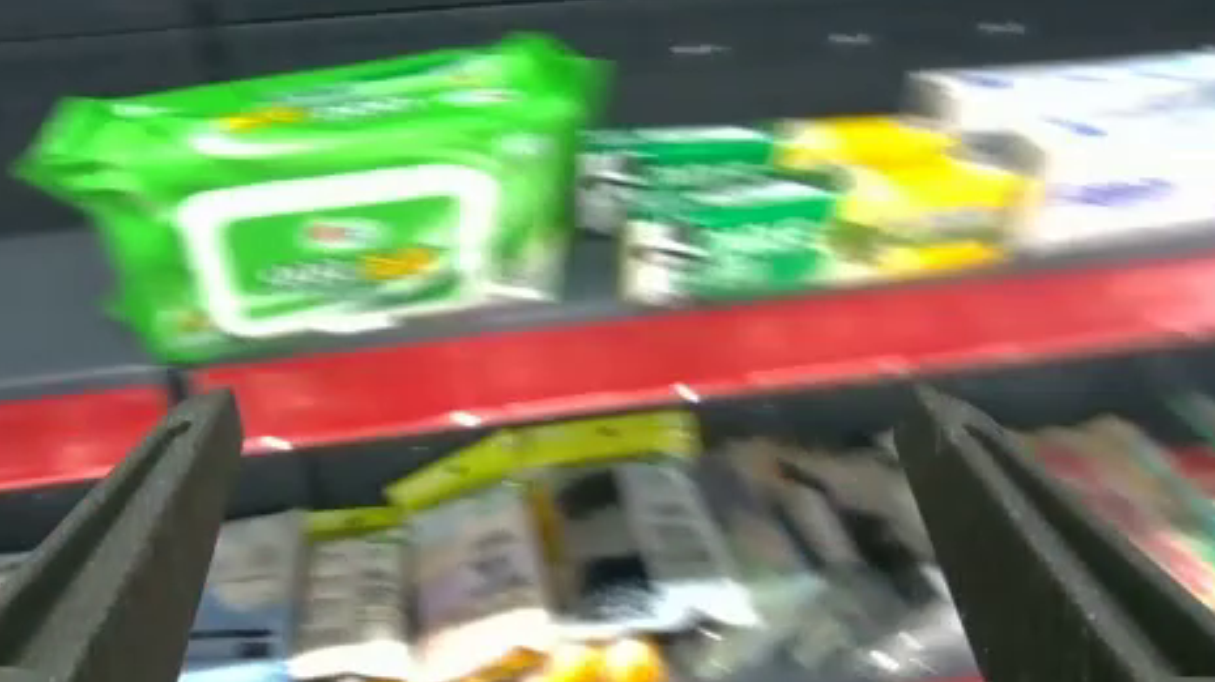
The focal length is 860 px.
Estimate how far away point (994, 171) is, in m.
0.415
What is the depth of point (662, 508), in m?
0.892
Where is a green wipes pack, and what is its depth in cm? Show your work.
Position in the image: (335, 199)
Edges: (303, 74), (340, 330)
Apparent span = √((340 - 303)² + (330 - 74)²) = 259 px
Physical span ≈ 10.9 cm
Depth = focal length × physical span / apparent span = 860 × 10.9 / 259 = 36.2 cm
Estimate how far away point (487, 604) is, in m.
0.814
